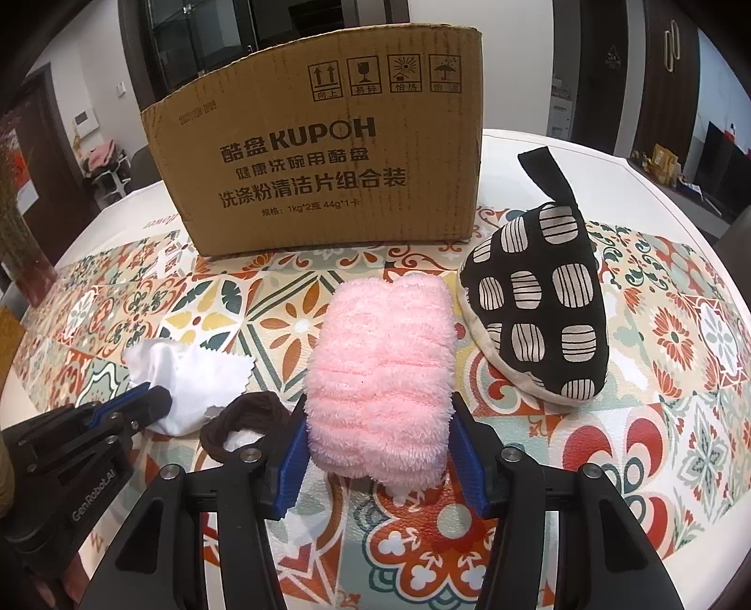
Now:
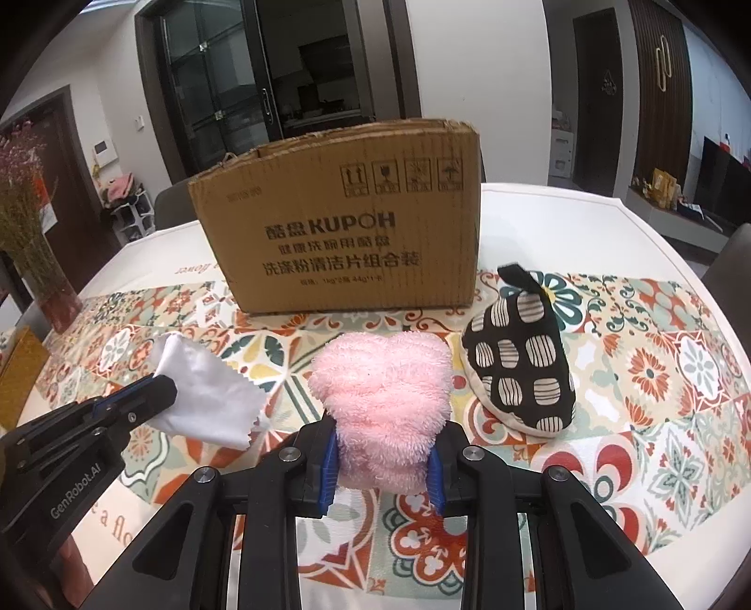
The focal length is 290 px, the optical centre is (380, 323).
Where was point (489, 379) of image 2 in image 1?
[498, 326]
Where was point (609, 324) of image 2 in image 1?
[628, 277]
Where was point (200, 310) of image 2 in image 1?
[161, 261]
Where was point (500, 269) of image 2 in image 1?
[522, 155]
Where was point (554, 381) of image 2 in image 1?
[589, 329]
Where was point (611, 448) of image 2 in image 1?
[641, 423]
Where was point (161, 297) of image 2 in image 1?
[126, 253]
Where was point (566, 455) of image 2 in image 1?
[593, 430]
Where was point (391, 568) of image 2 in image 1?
[367, 581]
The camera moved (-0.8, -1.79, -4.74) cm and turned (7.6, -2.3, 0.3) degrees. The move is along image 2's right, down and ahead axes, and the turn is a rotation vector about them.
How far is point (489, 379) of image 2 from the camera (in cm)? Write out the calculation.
Match in image 1: (498, 326)
Lens distortion: too large to triangulate
Estimated depth ≈ 17.9 cm
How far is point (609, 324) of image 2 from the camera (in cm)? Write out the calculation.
Match in image 1: (628, 277)
Lens distortion: too large to triangulate
Estimated depth ≈ 21.5 cm
